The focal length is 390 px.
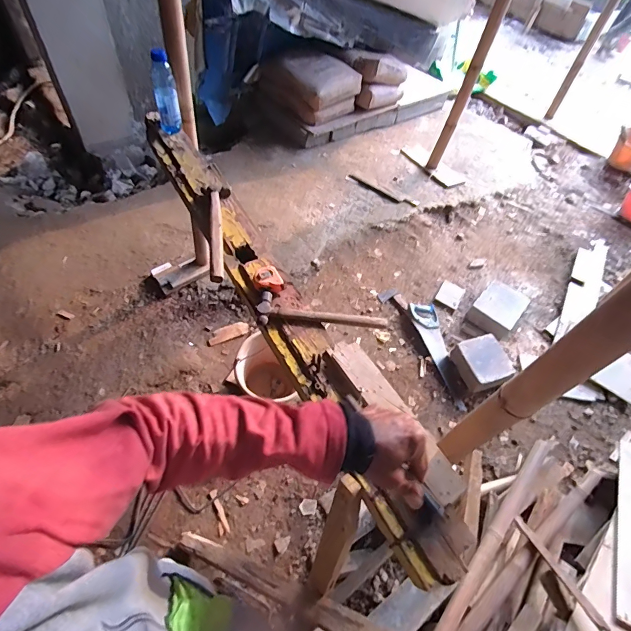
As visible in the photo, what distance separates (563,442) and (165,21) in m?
2.147

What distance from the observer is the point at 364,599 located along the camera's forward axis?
4.252 feet

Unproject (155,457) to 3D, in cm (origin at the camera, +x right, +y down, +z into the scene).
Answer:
(-14.7, 13.1, 35.8)

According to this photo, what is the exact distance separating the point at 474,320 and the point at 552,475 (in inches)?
30.74

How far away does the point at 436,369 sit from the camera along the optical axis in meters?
1.869

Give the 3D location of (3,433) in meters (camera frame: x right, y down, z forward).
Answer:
(-0.213, 0.080, 0.265)

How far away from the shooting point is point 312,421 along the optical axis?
397mm

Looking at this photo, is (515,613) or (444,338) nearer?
(515,613)

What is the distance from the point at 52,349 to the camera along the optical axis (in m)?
1.814

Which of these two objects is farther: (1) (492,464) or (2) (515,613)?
(1) (492,464)

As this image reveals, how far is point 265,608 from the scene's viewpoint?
123.7 cm

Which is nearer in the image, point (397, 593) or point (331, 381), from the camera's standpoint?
point (331, 381)

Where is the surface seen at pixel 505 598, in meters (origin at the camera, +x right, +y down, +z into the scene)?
(0.612, 0.915, 1.256)

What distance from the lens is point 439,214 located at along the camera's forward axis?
255.2 cm

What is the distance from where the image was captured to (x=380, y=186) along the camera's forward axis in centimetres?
262.8

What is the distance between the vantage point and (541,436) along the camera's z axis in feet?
5.589

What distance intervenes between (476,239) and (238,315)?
1.669 m

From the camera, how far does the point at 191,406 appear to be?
394 mm

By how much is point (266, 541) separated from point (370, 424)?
3.888ft

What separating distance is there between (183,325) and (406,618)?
1.446 meters

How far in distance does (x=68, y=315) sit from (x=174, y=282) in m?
0.557

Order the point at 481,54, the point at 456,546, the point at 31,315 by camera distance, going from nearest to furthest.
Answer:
the point at 456,546
the point at 31,315
the point at 481,54

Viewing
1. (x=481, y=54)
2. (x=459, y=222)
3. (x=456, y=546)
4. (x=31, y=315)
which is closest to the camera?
(x=456, y=546)
